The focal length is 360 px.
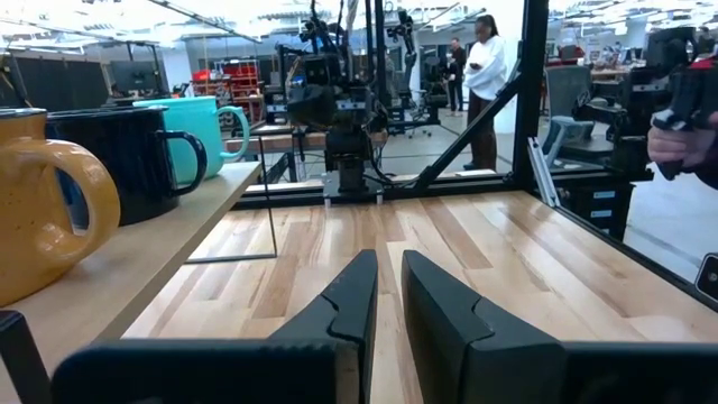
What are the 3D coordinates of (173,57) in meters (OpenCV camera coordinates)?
(-2.210, -1.731, 4.231)

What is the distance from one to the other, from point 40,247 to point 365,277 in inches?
8.37

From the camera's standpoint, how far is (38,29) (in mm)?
3971

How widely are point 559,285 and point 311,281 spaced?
31.3 centimetres

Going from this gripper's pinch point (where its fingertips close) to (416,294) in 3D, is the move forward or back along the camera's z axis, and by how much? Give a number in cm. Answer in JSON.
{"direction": "back", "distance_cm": 2.4}

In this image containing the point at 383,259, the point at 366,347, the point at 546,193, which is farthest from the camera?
the point at 546,193

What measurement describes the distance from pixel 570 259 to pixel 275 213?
53.2 cm

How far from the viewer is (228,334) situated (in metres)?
0.391

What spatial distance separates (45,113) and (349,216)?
1.742 feet

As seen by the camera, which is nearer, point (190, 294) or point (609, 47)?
point (190, 294)

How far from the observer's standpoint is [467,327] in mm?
63

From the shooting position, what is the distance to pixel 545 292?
1.416 ft

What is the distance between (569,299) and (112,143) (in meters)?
0.480

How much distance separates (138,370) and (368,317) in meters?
0.039

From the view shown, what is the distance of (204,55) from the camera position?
4.243 m

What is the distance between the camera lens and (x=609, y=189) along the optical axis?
0.797 meters

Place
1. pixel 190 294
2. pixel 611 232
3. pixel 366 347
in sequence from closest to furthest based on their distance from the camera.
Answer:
pixel 366 347 → pixel 190 294 → pixel 611 232

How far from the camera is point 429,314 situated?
7.8cm

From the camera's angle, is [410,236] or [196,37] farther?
[196,37]

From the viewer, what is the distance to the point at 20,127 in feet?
0.620

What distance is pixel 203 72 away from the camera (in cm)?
424.5

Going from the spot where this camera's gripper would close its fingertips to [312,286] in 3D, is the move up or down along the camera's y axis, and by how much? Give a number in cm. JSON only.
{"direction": "down", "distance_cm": 8.8}

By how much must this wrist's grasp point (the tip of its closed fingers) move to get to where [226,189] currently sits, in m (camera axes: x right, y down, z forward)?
(-0.157, -0.036, 0.283)

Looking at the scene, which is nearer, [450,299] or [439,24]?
[450,299]

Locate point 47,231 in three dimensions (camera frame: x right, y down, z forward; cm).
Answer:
(-17.5, 1.5, 20.1)

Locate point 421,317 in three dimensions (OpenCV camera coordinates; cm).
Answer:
(1.4, 2.6, 8.4)

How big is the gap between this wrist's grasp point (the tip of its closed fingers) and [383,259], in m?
0.431
